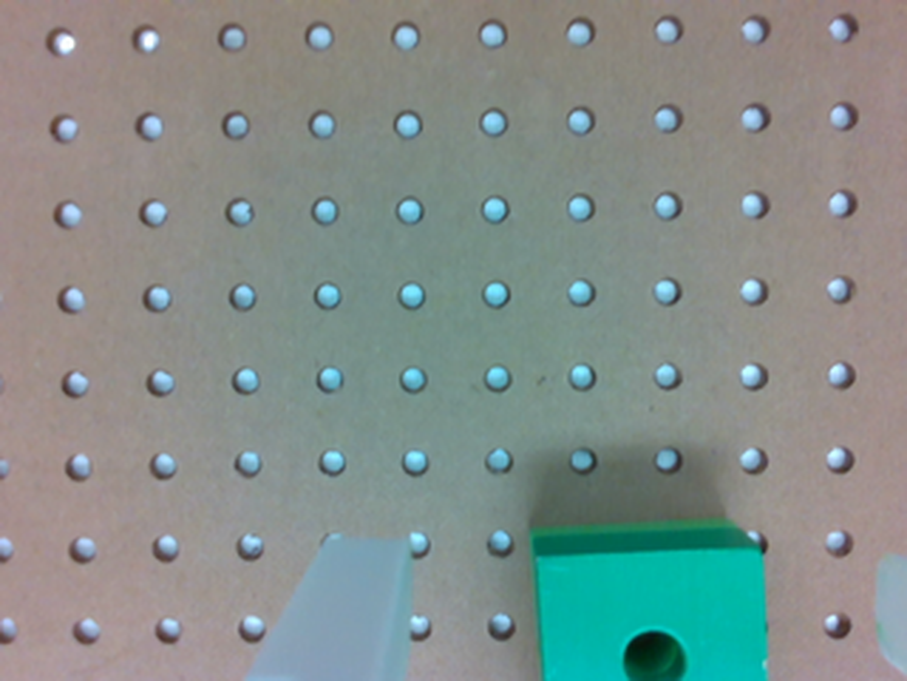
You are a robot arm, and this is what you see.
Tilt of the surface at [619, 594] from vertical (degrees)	88
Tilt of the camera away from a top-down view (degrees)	4
